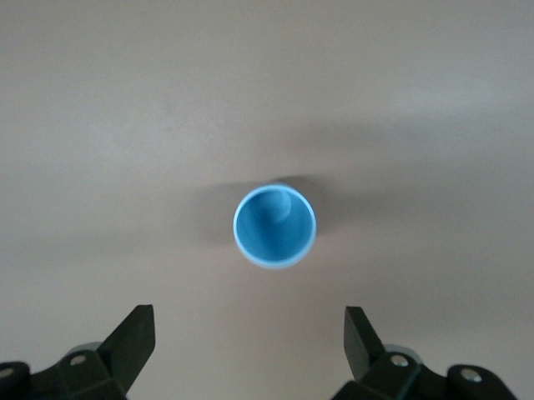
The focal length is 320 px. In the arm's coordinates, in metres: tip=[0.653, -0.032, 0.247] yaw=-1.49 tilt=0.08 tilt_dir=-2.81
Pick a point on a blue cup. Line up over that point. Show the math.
Blue cup: pixel (275, 225)
Spot straight below the gripper: (257, 223)
Error right in the picture ≈ 0.023 m
Error up in the picture ≈ -0.004 m
Picture right, in the arm's axes = (cos(yaw), sin(yaw)) = (cos(-1.49), sin(-1.49)) = (0.081, -0.997)
Picture up, in the arm's axes = (-sin(yaw), cos(yaw)) = (0.997, 0.081)
Move = error right × picture right + error up × picture up = 0.023 × (0.081, -0.997) + (-0.004) × (0.997, 0.081) = (-0.002, -0.023) m
New position = tip + move = (0.653, -0.032) + (-0.002, -0.023) = (0.651, -0.055) m
Length of the move = √((-0.002)² + (-0.023)²) = 0.023 m
Lined up before the move (within 0.02 m)? 0.023 ≥ 0.02, so no
